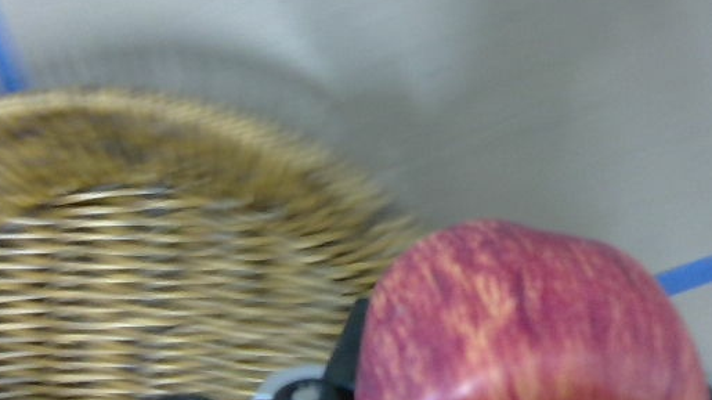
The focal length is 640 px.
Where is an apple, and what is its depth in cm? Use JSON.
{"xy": [519, 339], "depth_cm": 9.6}
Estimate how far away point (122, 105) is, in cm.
19.9
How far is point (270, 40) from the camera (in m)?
0.23
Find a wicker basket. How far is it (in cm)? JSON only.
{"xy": [174, 245], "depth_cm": 23.3}
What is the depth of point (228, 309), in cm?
23.7
